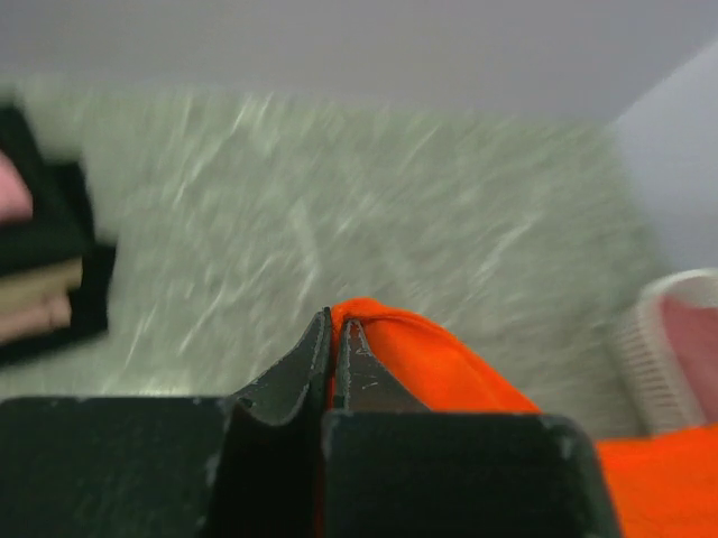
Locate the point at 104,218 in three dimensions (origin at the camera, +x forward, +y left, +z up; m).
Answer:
(0.505, 0.293, 0.063)

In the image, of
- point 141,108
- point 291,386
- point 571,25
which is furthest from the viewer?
point 571,25

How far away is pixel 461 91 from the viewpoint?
69.6 centimetres

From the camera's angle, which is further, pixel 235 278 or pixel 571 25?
pixel 571 25

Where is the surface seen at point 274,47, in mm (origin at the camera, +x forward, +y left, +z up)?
(543, 103, 279)

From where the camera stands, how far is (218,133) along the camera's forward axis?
60.5 centimetres

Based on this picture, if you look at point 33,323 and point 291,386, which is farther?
point 33,323

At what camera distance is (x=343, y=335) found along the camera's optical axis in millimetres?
122

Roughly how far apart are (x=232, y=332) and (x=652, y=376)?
54.1cm

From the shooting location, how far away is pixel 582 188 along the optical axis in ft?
2.74

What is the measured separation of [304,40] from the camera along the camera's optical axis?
54.5 cm

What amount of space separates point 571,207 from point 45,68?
2.676 ft

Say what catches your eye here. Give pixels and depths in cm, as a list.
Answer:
- orange cloth [438,360]: 16.0 cm

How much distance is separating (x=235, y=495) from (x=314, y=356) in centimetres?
6.3

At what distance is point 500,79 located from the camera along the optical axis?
0.69 meters

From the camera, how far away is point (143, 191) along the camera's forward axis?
1.754ft

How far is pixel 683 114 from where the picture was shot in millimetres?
738

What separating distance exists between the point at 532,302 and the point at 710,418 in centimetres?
29.6
